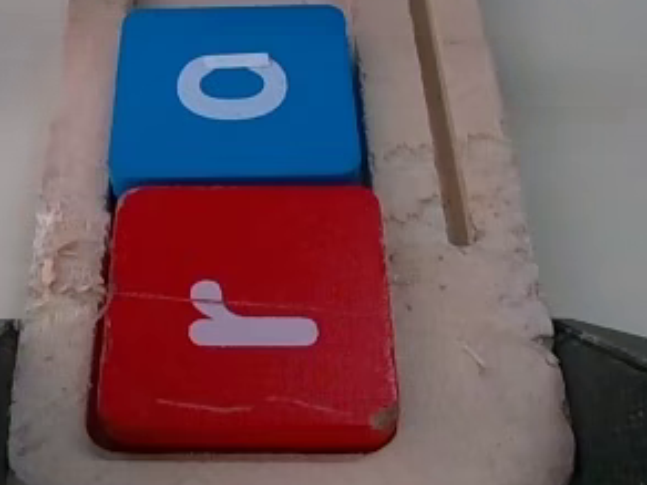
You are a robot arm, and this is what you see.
How much more remote from the camera is the spot at pixel (444, 25) than the spot at pixel (9, 284)? Answer: 2.6 centimeters
Report the point-to-point distance between the spot at pixel (1, 284) and the spot at pixel (530, 355). Answer: 6.3 centimeters
What's the depth to the spot at pixel (1, 284)? Answer: 10.3 centimeters
Camera-wise, the spot at pixel (453, 164) or the spot at pixel (603, 419), which is closer? Answer: the spot at pixel (603, 419)
Estimate depth: the spot at pixel (530, 355). Answer: 10.0 centimeters
Based on this photo, what's the distance between the spot at pixel (603, 419) and the spot at pixel (444, 25)? Answer: 6.3 centimeters
What's the depth of the spot at pixel (371, 379) in this frame? Answer: 9.2 centimeters
